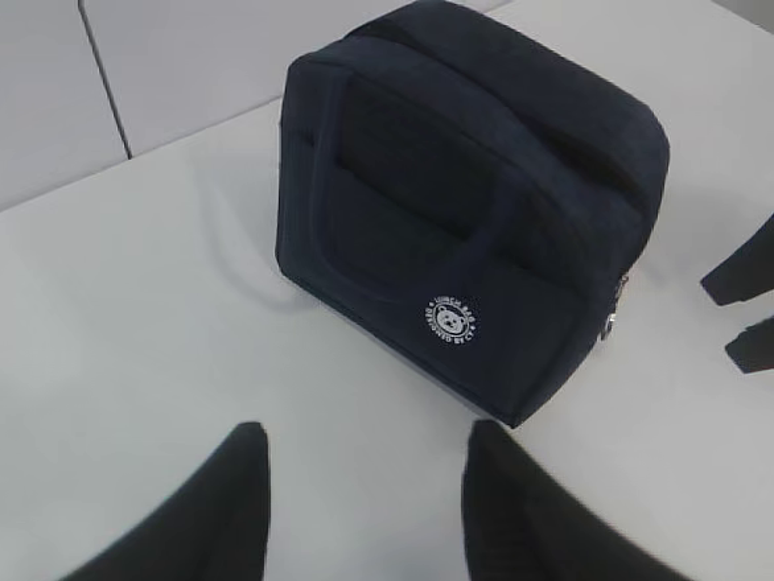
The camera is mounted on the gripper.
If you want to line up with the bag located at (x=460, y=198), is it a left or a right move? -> Hmm, right.
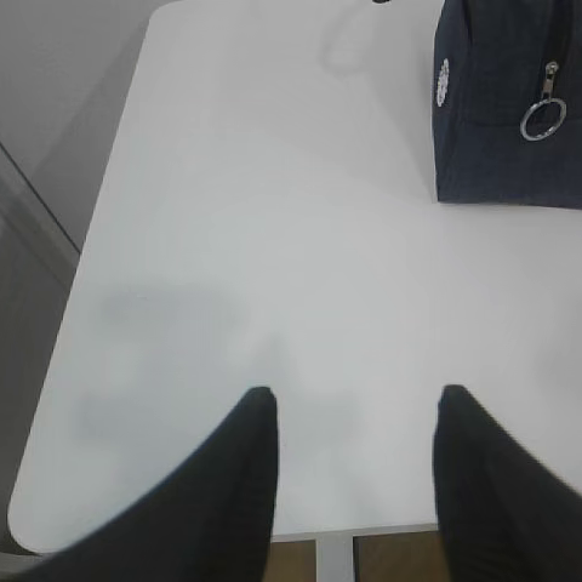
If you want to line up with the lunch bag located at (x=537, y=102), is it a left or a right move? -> Hmm, right.
